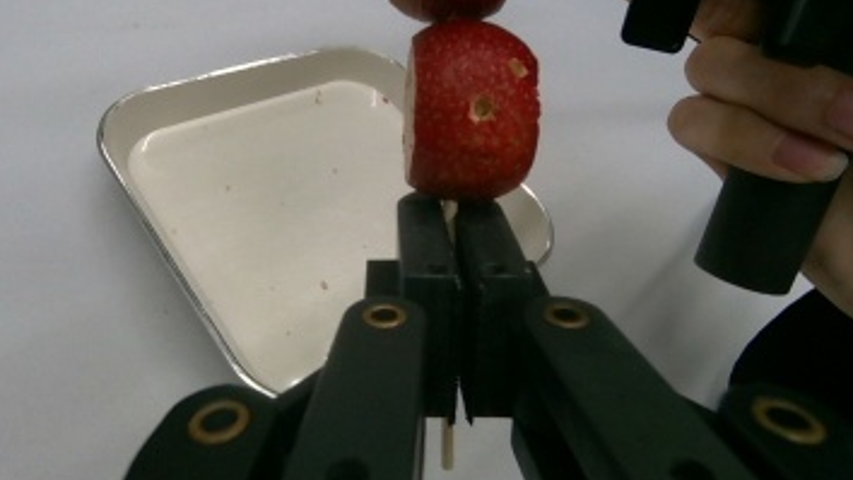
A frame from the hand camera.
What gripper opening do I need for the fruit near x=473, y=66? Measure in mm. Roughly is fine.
24 mm.
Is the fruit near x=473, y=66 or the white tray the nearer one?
The fruit.
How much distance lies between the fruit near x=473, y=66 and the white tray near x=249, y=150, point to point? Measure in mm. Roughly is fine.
158 mm.
